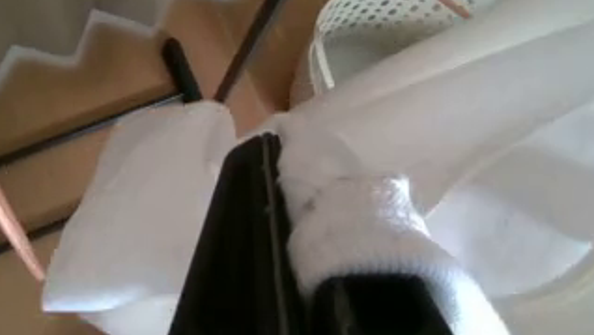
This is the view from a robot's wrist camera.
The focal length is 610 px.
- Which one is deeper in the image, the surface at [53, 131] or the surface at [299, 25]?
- The surface at [299, 25] is deeper.
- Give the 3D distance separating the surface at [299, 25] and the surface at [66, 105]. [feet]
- About 1.9 ft, straight-line.
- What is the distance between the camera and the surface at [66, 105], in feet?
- It's about 4.1 ft away.
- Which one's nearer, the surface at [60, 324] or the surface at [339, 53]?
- The nearer one is the surface at [60, 324].
